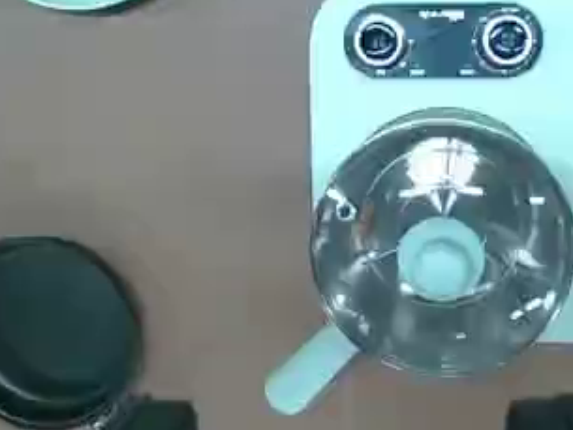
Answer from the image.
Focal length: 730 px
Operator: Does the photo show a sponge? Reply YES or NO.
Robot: NO
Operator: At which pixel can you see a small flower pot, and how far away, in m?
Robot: Not found
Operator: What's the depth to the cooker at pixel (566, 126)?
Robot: About 0.476 m
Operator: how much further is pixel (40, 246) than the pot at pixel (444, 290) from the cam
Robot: About 0.228 m
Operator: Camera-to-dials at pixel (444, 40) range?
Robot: About 0.480 m
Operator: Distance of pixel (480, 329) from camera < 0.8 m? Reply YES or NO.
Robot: YES
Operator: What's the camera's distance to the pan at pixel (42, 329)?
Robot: About 0.644 m
